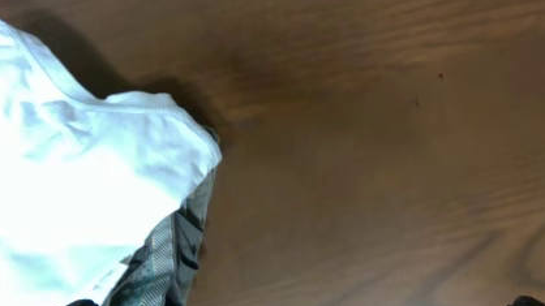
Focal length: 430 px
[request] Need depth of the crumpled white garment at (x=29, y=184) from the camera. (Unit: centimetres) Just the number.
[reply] 32.6
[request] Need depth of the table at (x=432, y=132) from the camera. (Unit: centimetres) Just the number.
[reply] 40.8
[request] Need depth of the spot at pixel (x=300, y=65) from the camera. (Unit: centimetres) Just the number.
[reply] 44.3
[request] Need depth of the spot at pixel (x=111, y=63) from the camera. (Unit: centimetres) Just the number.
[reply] 47.1
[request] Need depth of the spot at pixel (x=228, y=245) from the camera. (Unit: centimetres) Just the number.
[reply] 40.8
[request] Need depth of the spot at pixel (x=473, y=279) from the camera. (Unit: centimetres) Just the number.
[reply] 37.1
